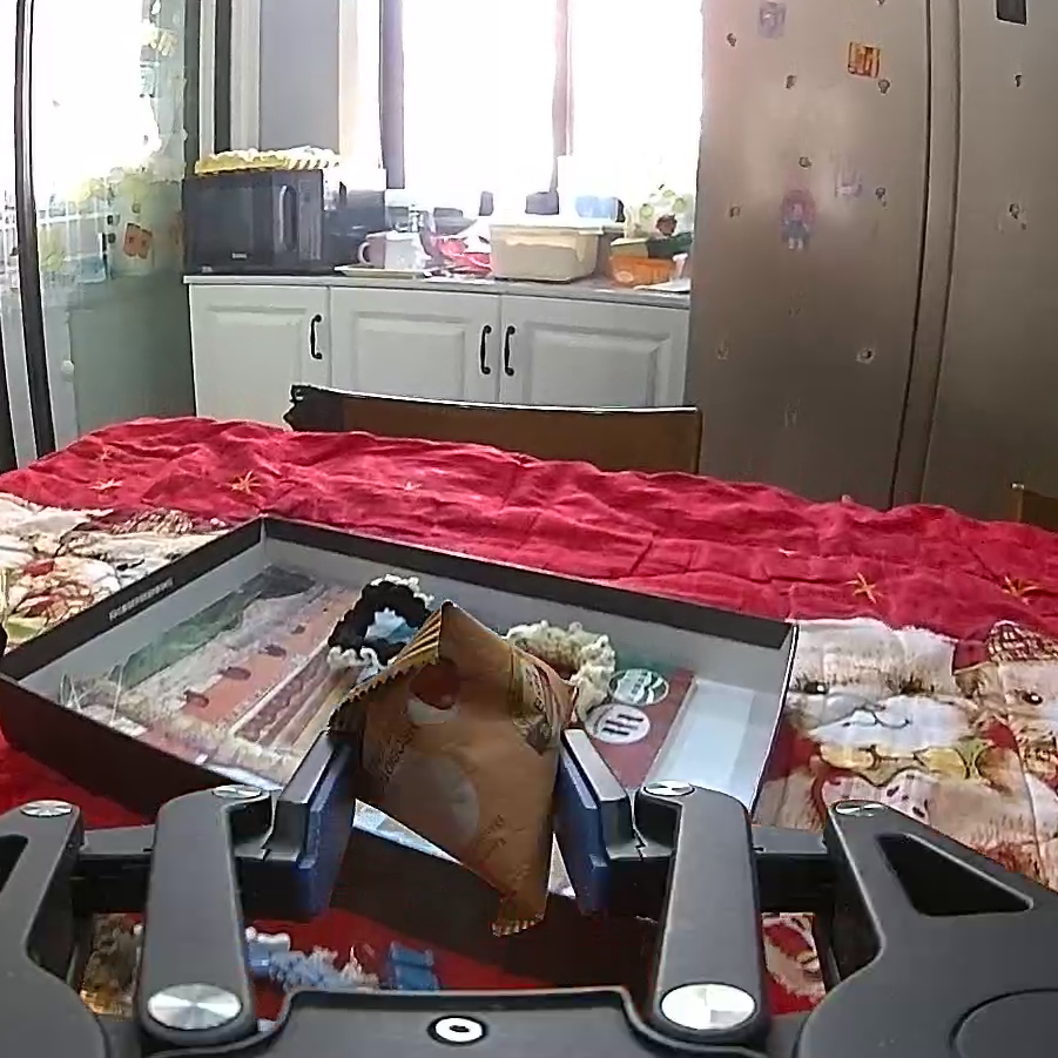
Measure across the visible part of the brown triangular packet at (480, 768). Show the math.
Physical span ≈ 3.1 cm
Edge pixels: (417, 833), (563, 686)
Span in the image = sqrt((563 - 417)^2 + (833 - 686)^2) = 207 px
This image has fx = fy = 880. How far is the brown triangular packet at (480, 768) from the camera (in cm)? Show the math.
Depth = focal length * physical span / span in the image = 880 * 3.1 / 207 = 13.2 cm
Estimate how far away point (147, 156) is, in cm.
216.7
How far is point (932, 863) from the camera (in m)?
0.07
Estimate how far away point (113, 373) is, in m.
2.19
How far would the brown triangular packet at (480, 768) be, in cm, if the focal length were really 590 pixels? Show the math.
Depth = focal length * physical span / span in the image = 590 * 3.1 / 207 = 8.8 cm
